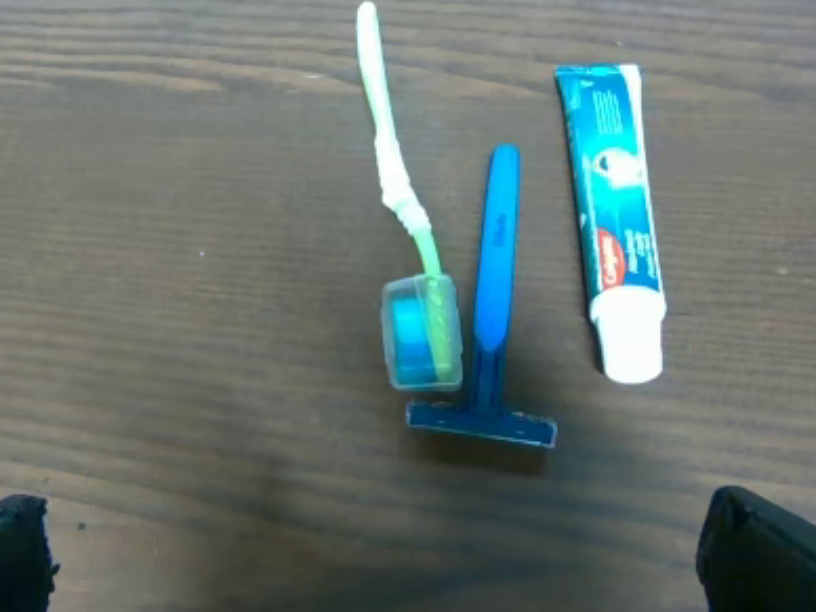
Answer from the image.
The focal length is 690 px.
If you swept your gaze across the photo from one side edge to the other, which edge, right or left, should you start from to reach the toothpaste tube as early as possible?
right
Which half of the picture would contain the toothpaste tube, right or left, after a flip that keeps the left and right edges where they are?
right
